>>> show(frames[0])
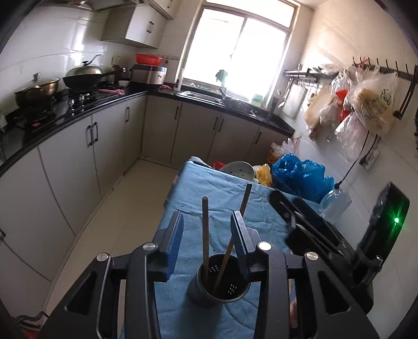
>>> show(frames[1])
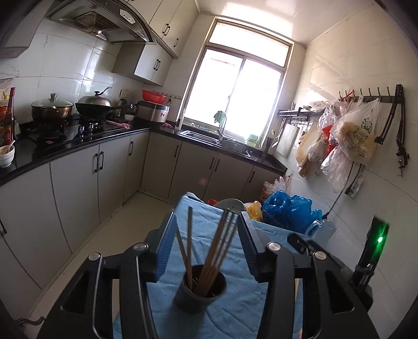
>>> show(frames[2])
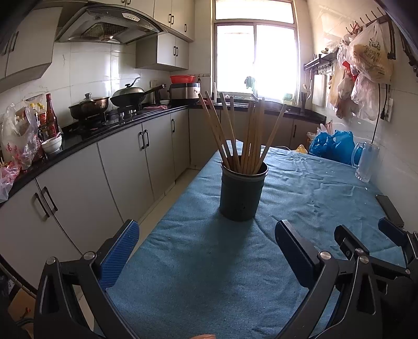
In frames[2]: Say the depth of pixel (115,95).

Approx. 38.9 inches

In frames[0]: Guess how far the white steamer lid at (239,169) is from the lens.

Approx. 37.2 inches

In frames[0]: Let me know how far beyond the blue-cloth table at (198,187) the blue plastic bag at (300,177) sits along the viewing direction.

Approx. 11.2 inches

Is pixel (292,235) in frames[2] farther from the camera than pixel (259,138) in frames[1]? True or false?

False

